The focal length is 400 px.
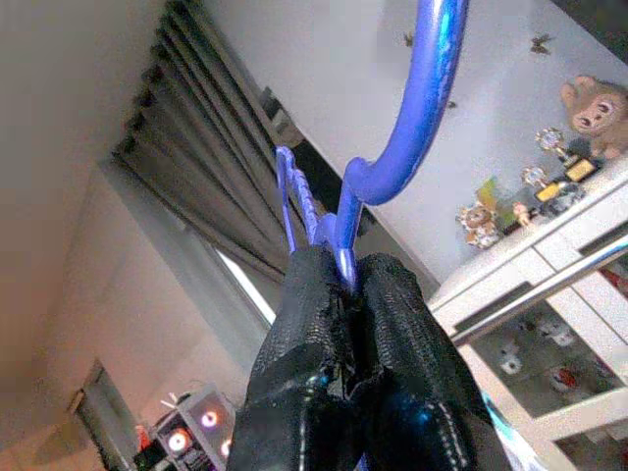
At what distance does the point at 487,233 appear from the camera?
1170 millimetres

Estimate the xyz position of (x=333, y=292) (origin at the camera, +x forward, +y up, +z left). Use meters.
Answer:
(0.073, -0.012, -0.003)

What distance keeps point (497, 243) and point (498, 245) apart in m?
0.029

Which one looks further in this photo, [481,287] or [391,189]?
[481,287]

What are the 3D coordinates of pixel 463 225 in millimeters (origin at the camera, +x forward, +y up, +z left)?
(1239, 17, -467)

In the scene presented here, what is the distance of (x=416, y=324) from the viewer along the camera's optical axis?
66 millimetres

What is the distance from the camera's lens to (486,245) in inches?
46.20

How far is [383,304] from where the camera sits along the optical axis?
7.1cm

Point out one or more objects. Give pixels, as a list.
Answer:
- blue hanger (424,97)

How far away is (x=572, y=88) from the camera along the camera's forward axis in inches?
38.54

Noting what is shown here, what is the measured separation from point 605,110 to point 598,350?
0.555 m

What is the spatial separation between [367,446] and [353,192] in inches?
1.75

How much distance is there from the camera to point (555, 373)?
41.45 inches

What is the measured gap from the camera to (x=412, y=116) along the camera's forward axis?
61mm

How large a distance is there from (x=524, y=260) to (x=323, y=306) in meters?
0.982

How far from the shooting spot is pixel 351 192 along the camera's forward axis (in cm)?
7.8

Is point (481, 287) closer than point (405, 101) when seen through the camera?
No
